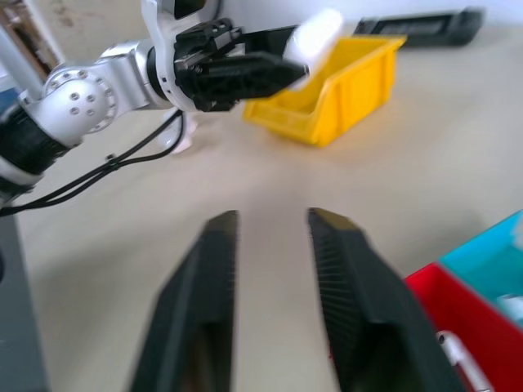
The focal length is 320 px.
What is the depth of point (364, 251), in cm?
7.1
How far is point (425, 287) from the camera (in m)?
0.199
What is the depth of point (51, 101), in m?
0.255
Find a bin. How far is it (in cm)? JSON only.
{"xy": [353, 83], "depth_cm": 36.5}
